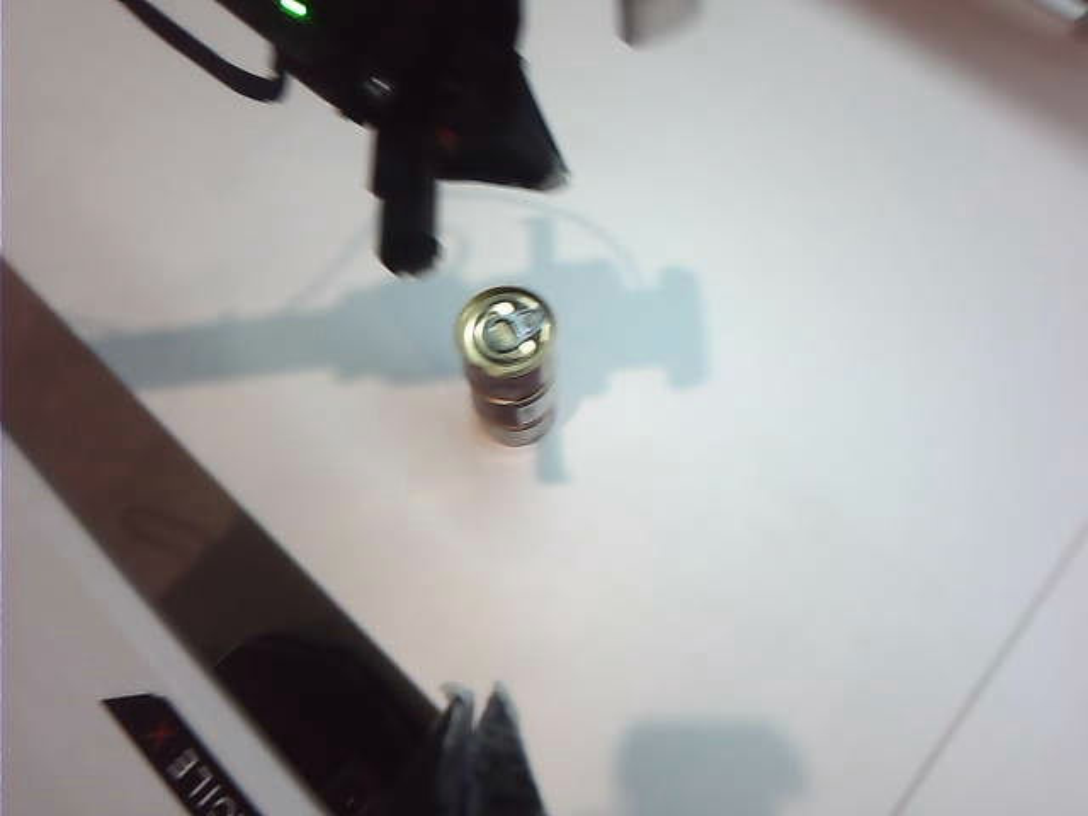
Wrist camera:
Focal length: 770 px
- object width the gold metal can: 48 mm
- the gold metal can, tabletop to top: 108 mm
